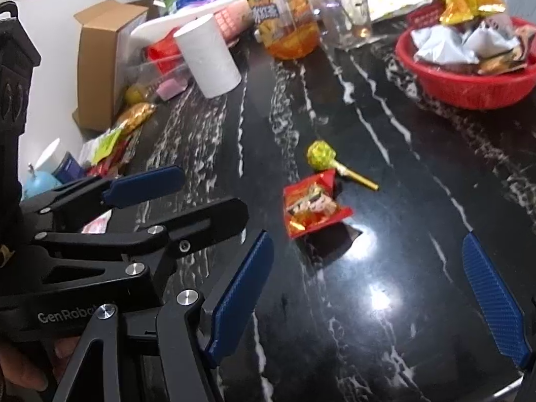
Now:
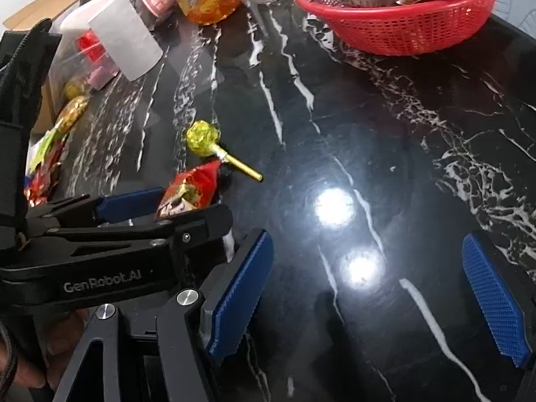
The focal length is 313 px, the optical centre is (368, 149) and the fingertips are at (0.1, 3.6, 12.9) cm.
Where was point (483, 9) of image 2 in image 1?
[534, 81]
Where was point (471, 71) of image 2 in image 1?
[522, 123]
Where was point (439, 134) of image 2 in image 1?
[504, 165]
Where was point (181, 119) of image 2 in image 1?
[283, 138]
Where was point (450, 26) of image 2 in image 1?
[512, 92]
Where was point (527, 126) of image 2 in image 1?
out of view
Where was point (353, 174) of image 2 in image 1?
[450, 189]
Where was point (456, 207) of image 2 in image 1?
[517, 211]
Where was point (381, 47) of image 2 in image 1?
[463, 103]
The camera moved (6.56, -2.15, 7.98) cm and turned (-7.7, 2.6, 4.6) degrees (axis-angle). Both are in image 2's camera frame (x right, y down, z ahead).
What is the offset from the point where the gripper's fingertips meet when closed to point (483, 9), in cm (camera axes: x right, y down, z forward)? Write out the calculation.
Same point in image 1: (534, 81)
Lens distortion: too large to triangulate
Depth ~ 18.7 cm
Right of the camera ~ 7.8 cm
Down from the camera ~ -9.5 cm
From the fingertips = (right, down, depth) - fingertips = (7.8, -9.5, 18.7) - (0.1, 3.6, 12.9) = (7.7, -13.1, 5.8) cm
Between the fingers? no
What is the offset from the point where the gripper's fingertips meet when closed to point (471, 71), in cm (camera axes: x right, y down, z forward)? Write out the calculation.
Same point in image 1: (522, 123)
Lens distortion: too large to triangulate
Depth ~ 20.9 cm
Right of the camera ~ 7.4 cm
Down from the camera ~ -5.6 cm
From the fingertips = (right, down, depth) - fingertips = (7.4, -5.6, 20.9) - (0.1, 3.6, 12.9) = (7.3, -9.2, 8.0) cm
Between the fingers? no
